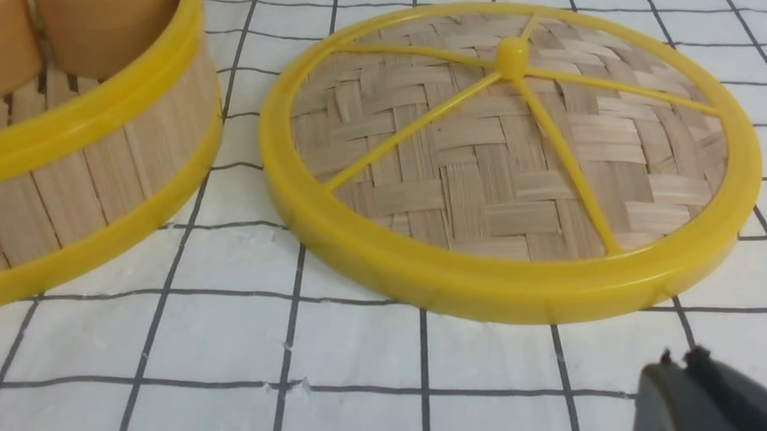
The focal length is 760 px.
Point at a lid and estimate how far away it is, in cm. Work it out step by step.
Position in the image: (503, 130)
Edge pixels: (264, 157), (758, 168)
Size in the image = √((758 - 264)² + (168 - 157)²) = 494 px
Physical size ≈ 20.9 cm
Distance = focal length · physical size / size in the image = 760 · 20.9 / 494 = 32.2 cm
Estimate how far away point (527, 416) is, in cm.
25.4
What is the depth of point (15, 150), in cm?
26.7
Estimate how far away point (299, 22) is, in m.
0.46
